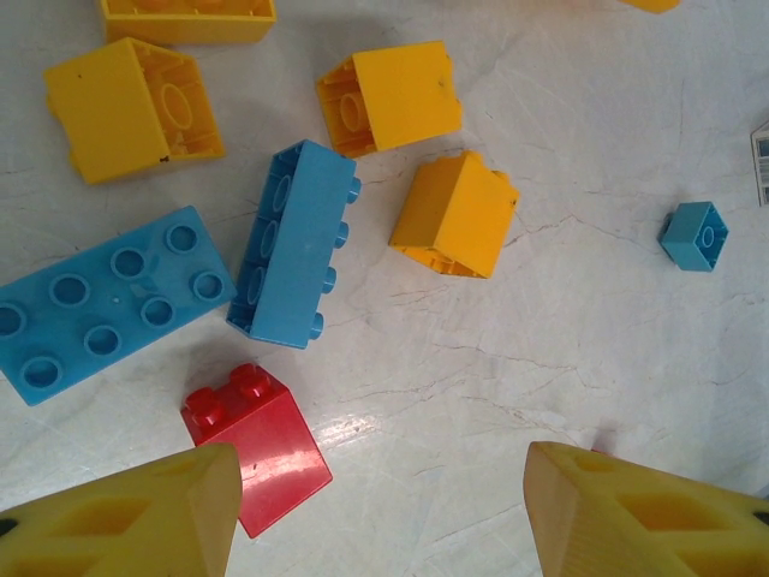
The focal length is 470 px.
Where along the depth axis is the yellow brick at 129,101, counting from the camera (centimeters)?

12.3 cm.

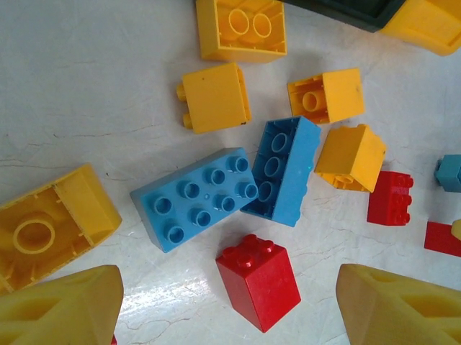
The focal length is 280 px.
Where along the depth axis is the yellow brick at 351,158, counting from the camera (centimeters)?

19.6 cm.

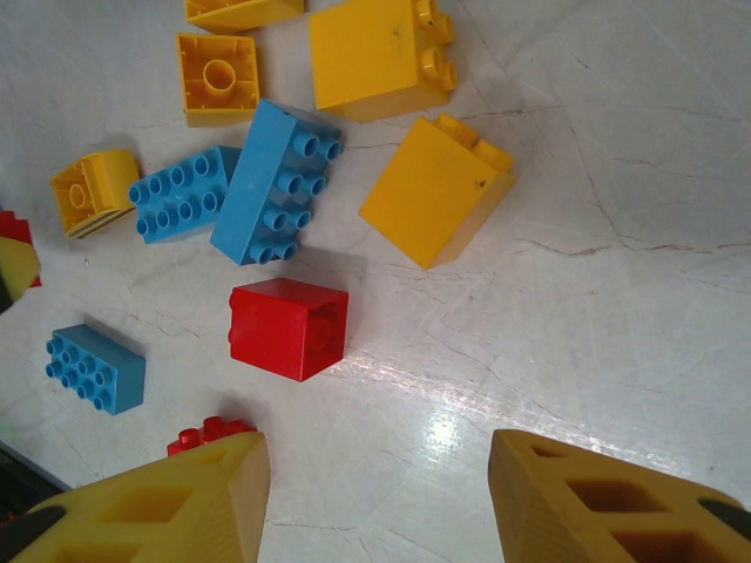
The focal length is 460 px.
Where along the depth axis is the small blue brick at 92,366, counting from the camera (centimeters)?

26.8 cm.

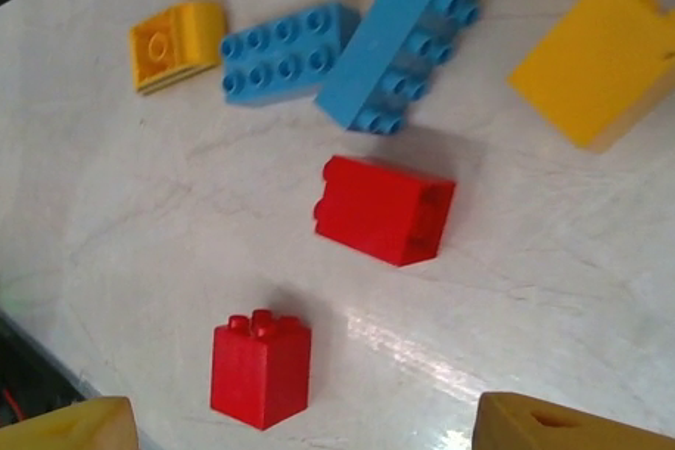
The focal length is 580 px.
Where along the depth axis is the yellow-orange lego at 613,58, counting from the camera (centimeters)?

16.0 cm.

